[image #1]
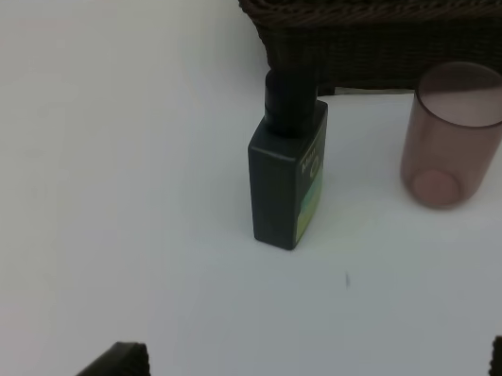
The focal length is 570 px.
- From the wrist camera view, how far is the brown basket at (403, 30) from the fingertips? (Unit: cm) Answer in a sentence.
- The gap from the gripper tips to the brown basket at (403, 30) is around 39.2 cm.
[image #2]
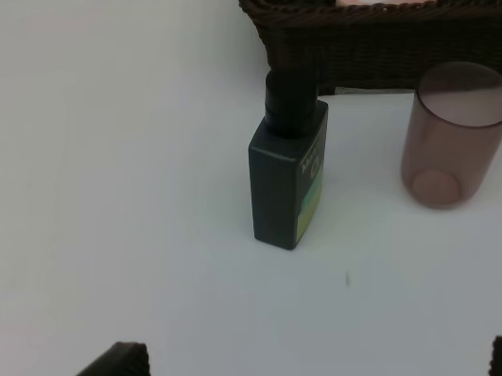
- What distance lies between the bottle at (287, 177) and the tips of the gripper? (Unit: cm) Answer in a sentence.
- Right now, the bottle at (287, 177) is 23.3 cm from the gripper tips.
